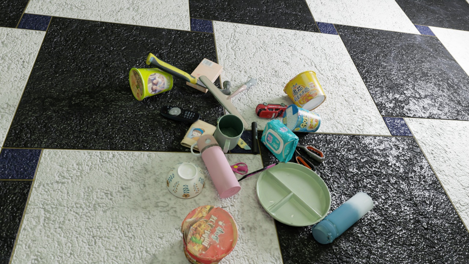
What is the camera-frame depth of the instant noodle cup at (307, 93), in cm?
127.4
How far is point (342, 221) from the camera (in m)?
0.957
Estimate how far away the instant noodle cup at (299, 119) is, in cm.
119.7
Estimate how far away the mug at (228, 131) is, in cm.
106.3
